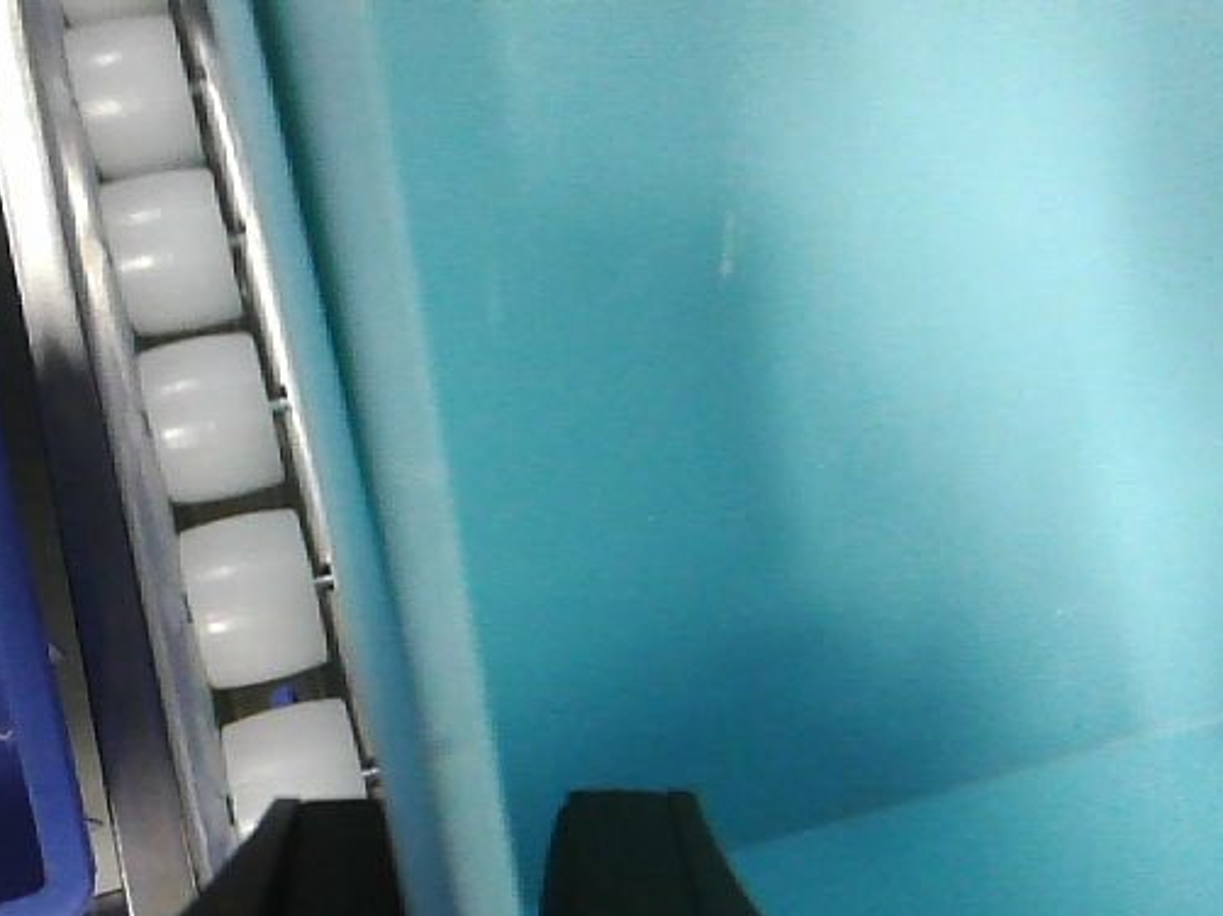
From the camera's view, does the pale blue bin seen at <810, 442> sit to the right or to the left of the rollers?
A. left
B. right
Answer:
B.
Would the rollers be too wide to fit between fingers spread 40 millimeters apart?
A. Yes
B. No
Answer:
B.
